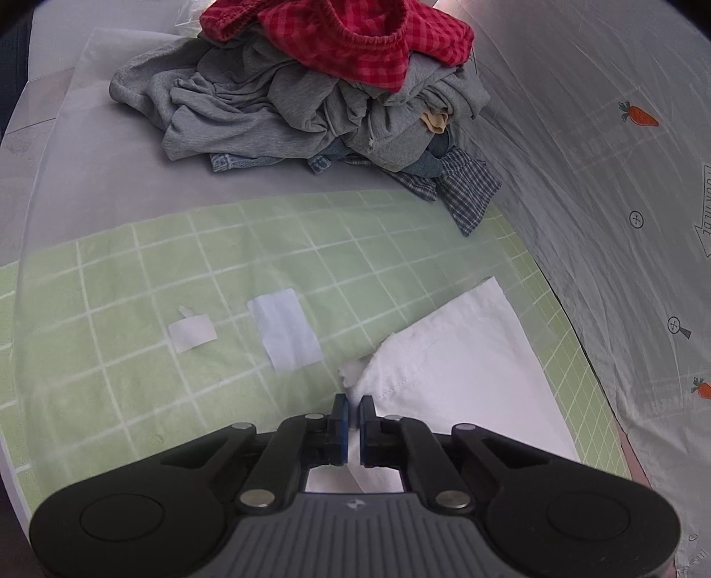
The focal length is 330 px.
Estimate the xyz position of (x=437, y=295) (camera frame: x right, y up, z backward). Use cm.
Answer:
(8.7, 3.0, -34.0)

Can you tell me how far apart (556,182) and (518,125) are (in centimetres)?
13.0

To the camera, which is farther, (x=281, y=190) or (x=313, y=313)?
(x=281, y=190)

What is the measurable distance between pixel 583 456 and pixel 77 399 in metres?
0.563

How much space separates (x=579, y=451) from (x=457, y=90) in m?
0.498

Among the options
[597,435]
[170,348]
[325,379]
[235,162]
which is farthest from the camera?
[597,435]

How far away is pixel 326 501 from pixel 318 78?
331 millimetres

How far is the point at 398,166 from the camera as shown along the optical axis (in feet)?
1.208

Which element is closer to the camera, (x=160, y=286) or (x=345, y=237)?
(x=160, y=286)

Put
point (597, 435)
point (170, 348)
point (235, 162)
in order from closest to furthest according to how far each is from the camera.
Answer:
point (170, 348)
point (235, 162)
point (597, 435)

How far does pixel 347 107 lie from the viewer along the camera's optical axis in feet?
0.930

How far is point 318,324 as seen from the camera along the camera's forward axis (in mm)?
252

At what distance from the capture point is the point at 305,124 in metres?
0.272

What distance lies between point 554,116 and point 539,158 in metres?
0.091

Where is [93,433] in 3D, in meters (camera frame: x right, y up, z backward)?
(-0.151, -0.063, -0.140)

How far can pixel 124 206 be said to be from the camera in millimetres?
207

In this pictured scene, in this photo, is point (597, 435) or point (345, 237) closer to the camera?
point (345, 237)

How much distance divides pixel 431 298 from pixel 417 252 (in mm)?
57

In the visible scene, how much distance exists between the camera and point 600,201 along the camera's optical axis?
0.433 metres

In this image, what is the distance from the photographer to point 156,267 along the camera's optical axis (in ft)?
0.670

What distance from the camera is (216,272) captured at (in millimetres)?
228

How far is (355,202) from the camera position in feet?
1.126

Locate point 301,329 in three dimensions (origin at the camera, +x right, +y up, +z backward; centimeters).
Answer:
(-4.0, -0.4, -24.3)
